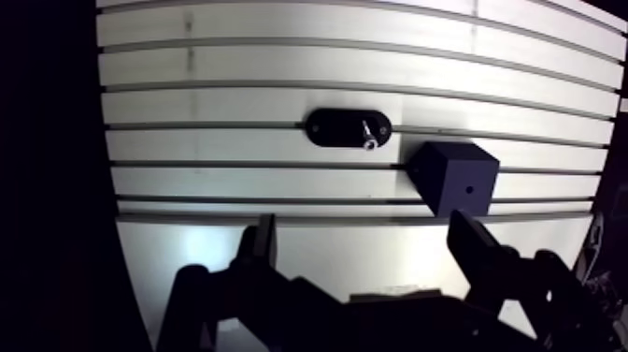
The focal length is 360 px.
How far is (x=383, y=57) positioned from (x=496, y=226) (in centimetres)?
30.9

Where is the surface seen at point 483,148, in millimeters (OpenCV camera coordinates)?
(252, -43, 448)

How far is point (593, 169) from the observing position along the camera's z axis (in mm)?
472

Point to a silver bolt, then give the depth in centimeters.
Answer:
(369, 135), 39.0 centimeters

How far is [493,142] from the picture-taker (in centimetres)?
44.4

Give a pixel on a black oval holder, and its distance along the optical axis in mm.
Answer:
(349, 128), 413 mm

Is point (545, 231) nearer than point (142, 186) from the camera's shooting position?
No

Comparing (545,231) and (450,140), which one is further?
(545,231)

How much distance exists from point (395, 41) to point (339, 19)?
71 mm

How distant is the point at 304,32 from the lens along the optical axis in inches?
15.05

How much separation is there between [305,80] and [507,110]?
0.281 m

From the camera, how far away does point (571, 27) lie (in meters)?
0.377

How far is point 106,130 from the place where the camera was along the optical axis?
0.417 meters

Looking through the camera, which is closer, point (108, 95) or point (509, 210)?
point (108, 95)

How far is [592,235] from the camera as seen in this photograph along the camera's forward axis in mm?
507

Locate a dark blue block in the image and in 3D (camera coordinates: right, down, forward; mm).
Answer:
(459,176), at (182, -4, 384)

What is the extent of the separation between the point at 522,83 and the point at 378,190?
0.256 m

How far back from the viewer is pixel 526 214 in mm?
495

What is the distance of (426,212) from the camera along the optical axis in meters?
0.484

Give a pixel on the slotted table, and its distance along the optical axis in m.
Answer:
(235,104), 0.411 m

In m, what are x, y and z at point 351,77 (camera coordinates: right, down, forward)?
(0.060, -0.120, 0.405)
